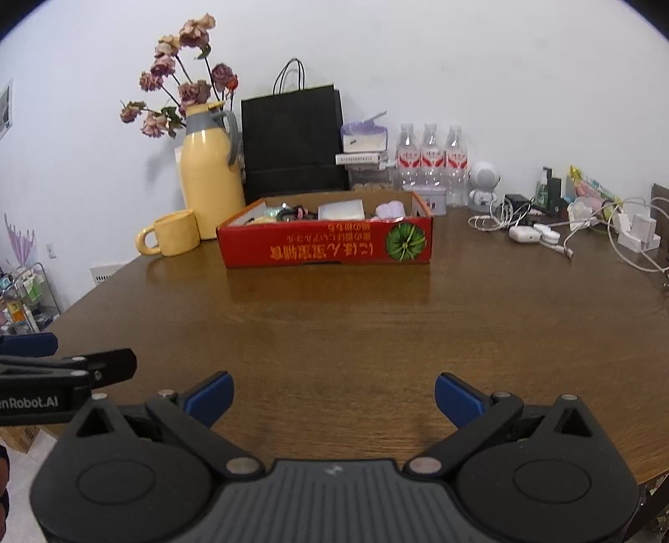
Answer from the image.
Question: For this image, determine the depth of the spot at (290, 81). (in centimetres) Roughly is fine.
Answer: 68

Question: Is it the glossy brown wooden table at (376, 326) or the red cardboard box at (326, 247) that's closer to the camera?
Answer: glossy brown wooden table

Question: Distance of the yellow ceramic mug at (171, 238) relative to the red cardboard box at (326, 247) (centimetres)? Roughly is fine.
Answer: 35

